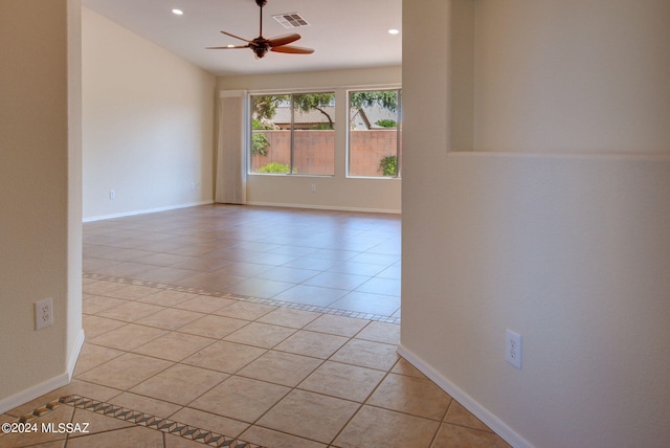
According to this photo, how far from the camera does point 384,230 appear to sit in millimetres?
7031

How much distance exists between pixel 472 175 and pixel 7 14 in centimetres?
180

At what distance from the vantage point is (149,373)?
7.84ft

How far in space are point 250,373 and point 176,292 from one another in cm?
157

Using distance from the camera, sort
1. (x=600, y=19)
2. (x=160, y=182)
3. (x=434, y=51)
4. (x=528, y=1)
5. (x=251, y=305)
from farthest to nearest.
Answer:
(x=160, y=182), (x=251, y=305), (x=434, y=51), (x=528, y=1), (x=600, y=19)

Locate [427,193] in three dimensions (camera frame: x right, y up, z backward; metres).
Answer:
(0.41, 0.14, -2.35)

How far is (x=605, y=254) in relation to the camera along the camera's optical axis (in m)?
1.36

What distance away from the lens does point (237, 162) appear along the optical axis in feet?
33.2

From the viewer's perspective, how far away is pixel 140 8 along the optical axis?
713cm

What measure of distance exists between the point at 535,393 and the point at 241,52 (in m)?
8.02

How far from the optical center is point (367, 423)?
77.3 inches

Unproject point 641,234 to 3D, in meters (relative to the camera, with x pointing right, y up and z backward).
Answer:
(0.72, -0.03, -1.25)

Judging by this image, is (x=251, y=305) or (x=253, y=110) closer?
(x=251, y=305)

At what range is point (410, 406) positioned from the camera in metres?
2.09

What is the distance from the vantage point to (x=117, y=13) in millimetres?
7316

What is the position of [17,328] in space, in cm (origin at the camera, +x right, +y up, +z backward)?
(-122, -40, -205)

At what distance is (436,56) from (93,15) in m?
6.63

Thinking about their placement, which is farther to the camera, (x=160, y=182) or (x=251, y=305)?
(x=160, y=182)

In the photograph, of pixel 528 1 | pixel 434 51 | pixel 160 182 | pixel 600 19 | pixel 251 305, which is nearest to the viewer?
pixel 600 19

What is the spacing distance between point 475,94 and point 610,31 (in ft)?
2.29

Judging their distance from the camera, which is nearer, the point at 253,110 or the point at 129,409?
the point at 129,409

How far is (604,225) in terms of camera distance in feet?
4.46

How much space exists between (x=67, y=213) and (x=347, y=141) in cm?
734
